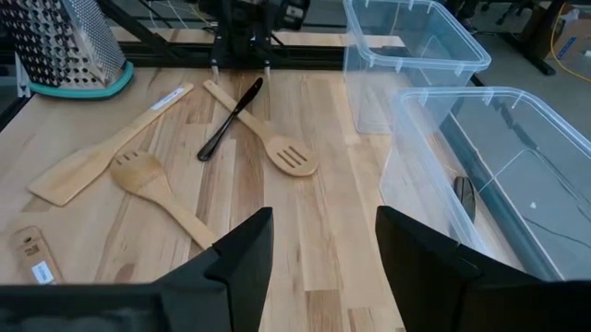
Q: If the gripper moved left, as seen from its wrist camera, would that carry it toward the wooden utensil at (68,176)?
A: Yes.
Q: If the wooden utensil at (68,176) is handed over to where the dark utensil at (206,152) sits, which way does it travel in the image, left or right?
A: Right.
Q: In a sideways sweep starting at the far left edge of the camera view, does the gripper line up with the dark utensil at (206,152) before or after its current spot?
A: Before.
